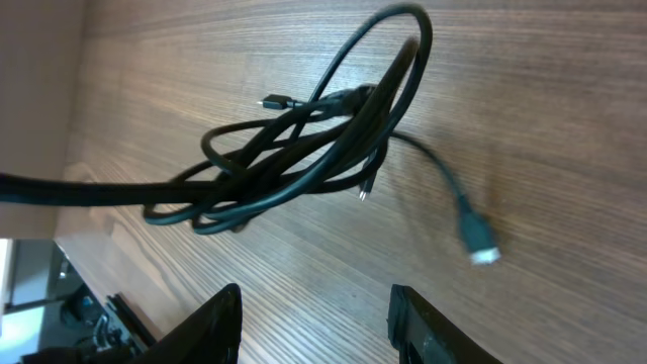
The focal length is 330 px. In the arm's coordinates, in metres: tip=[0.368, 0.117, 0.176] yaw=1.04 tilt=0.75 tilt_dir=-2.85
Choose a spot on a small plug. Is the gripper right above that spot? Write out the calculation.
Small plug: pixel (477, 234)
Going straight down, the gripper lands at: (460, 239)
Offset right in the image ~ 0.013 m
Offset up in the image ~ 0.007 m
Image right, in the arm's axes = (cos(yaw), sin(yaw)) = (cos(1.04), sin(1.04)) = (0.506, 0.862)
Image up, in the arm's axes = (-sin(yaw), cos(yaw)) = (-0.862, 0.506)
Move = offset right * image right + offset up * image up = 0.013 * (0.506, 0.862) + 0.007 * (-0.862, 0.506) = (0.001, 0.015) m
New position = tip + move = (0.368, 0.117) + (0.001, 0.015) = (0.369, 0.132) m
Distance to move = sqrt(0.001**2 + 0.015**2) = 0.015 m
Lined up (within 0.02 m)? 0.015 < 0.02, so yes
